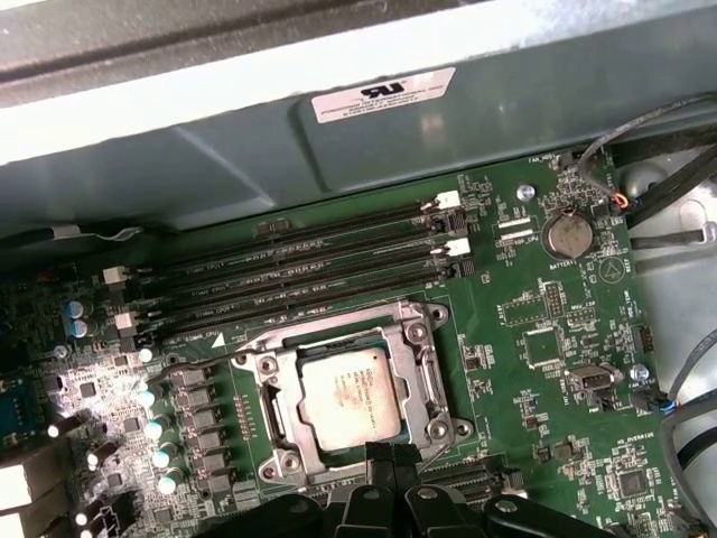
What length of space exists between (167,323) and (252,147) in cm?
12.5

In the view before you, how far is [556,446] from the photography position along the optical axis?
0.682 feet

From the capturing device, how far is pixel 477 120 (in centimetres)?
13.3

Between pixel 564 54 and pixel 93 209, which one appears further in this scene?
pixel 93 209

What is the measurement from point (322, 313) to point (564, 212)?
0.391 ft

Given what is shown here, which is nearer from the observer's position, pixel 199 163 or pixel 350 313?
pixel 199 163

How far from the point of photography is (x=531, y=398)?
0.21m

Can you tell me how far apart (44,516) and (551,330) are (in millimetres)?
243

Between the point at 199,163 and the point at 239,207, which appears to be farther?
the point at 239,207

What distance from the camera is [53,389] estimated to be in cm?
20.6

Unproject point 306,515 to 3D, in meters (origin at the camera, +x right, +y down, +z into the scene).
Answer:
(-0.012, 0.053, 0.097)

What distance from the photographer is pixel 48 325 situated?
20.7 centimetres

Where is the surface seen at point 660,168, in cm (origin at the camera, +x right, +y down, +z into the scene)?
(15.1, -5.3, 21.9)

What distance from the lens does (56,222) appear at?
0.16 meters

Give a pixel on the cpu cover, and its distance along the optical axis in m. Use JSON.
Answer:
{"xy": [421, 380], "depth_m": 0.201}

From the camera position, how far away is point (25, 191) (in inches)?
4.73

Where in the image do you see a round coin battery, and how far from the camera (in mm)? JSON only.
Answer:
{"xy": [568, 235], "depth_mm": 200}

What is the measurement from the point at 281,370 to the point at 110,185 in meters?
0.11

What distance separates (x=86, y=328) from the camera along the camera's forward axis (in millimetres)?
199
